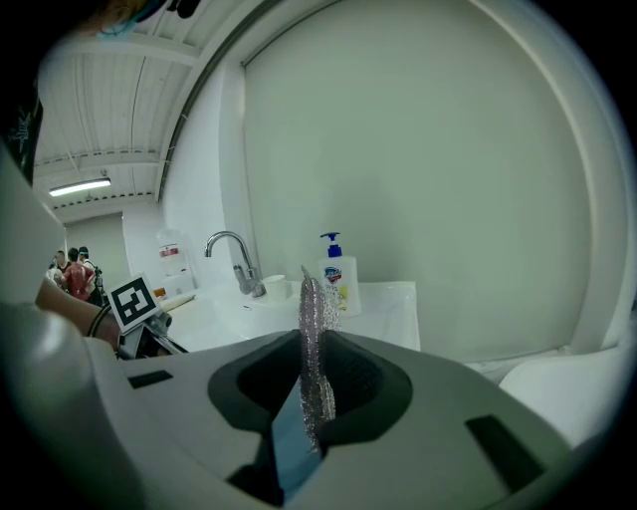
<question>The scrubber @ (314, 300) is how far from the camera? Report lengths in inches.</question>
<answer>4.3 inches from the camera.</answer>
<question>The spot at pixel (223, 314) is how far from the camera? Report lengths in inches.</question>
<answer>22.8 inches from the camera.</answer>
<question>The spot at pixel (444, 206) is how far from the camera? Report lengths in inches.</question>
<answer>13.5 inches from the camera.</answer>
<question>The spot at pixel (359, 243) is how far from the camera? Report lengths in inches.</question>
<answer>19.7 inches from the camera.</answer>
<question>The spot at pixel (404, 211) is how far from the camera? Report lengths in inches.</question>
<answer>16.0 inches from the camera.</answer>
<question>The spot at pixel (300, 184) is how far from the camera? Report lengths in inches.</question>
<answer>23.2 inches from the camera.</answer>
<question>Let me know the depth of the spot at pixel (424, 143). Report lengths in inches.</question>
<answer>The camera is 13.0 inches from the spot at pixel (424, 143).</answer>
